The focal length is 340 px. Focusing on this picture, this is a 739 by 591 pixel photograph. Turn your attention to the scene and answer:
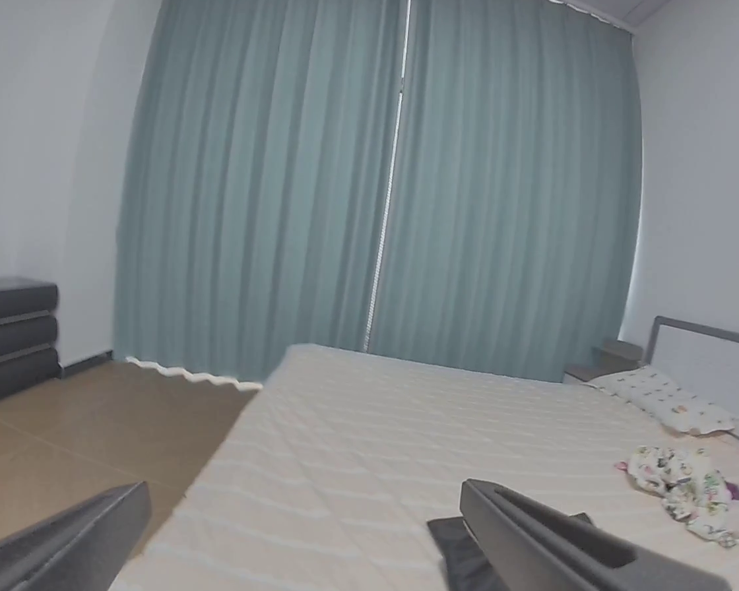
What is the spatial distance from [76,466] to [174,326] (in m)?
1.170

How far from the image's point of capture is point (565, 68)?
1914 millimetres

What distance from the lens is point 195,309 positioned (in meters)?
1.917

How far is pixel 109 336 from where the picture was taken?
1825 millimetres

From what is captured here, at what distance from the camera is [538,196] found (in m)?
1.978

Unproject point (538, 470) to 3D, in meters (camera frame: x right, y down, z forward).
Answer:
(0.429, 0.416, 0.756)

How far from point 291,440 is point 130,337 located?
72.81 inches

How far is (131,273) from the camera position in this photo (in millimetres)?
1853

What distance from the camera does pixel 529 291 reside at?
2.024 meters

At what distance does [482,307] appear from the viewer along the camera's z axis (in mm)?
2011

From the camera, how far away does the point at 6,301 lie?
3.333 feet

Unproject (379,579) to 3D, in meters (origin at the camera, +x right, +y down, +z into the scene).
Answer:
(0.029, 0.372, 0.369)

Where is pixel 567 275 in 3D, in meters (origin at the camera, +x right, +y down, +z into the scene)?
(1.229, -0.135, 2.034)

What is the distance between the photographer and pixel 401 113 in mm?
1878

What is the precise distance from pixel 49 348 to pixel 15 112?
137.7 cm

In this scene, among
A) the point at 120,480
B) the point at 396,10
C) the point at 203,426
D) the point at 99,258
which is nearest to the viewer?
the point at 120,480

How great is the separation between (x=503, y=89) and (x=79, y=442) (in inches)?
112.81

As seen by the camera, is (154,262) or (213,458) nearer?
(213,458)

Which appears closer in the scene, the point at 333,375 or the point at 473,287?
the point at 333,375

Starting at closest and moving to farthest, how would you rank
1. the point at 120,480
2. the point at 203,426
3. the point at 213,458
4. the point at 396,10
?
the point at 213,458, the point at 120,480, the point at 203,426, the point at 396,10

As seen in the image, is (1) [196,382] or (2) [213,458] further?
(1) [196,382]

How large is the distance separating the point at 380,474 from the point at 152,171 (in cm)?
212.7

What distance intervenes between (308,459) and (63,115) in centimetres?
213.0
